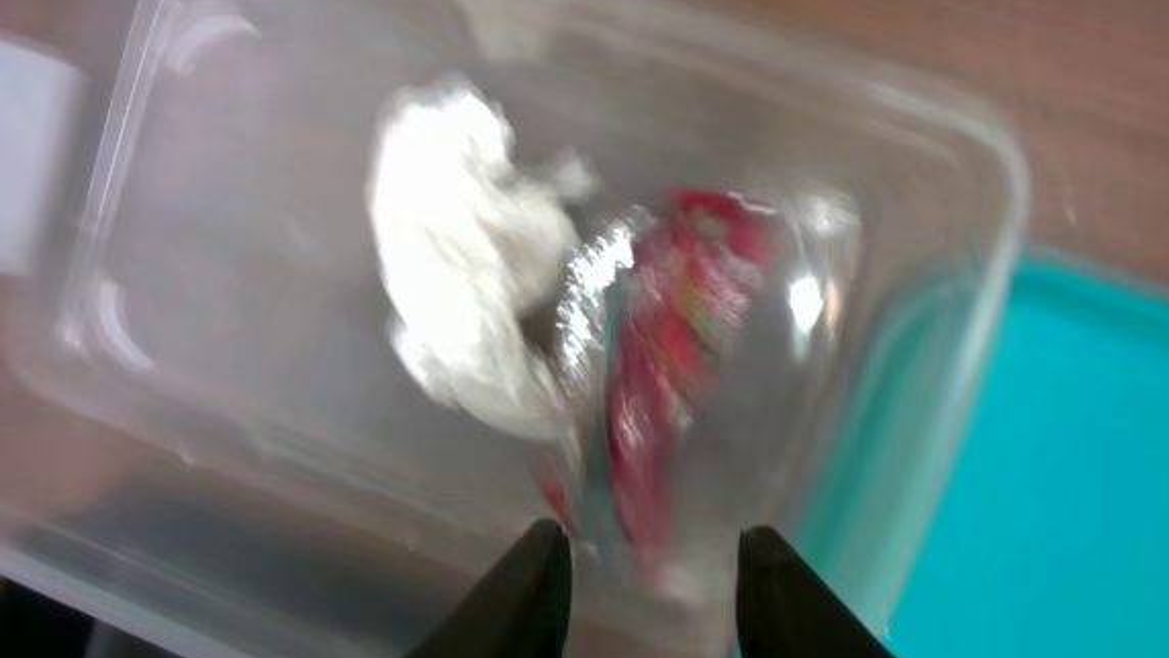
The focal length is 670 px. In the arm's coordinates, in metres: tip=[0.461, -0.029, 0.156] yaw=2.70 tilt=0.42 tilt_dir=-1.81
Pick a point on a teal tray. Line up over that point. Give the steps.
Teal tray: pixel (1110, 571)
Going straight down, the gripper lands at: (688, 393)
Offset right in the picture ≈ 0.154 m
Offset up in the picture ≈ -0.061 m
Picture right, in the arm's axes = (cos(yaw), sin(yaw)) = (cos(2.70), sin(2.70)) = (-0.904, 0.427)
Picture up, in the arm's axes = (-sin(yaw), cos(yaw)) = (-0.427, -0.904)
Move = offset right × picture right + offset up × picture up = 0.154 × (-0.904, 0.427) + (-0.061) × (-0.427, -0.904) = (-0.113, 0.121) m
Target = tip + move = (0.461, -0.029) + (-0.113, 0.121) = (0.348, 0.092) m
Length of the move = √((-0.113)² + 0.121²) = 0.166 m
Lined up to begin with (within 0.02 m)? 0.166 ≥ 0.02, so no
